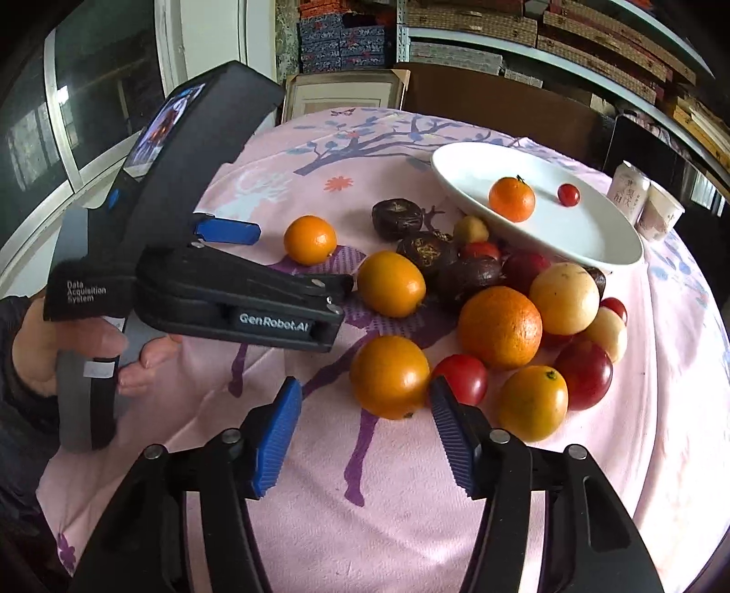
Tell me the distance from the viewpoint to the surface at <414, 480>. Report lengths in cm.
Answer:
Approx. 11.0 cm
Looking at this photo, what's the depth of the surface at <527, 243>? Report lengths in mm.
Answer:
Approx. 176 mm
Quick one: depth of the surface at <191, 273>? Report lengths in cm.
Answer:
Approx. 8.5 cm
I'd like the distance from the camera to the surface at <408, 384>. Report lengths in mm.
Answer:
Approx. 104 mm
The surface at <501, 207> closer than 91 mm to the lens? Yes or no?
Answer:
No
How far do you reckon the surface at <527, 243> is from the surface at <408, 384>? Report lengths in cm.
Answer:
Approx. 14.5 cm
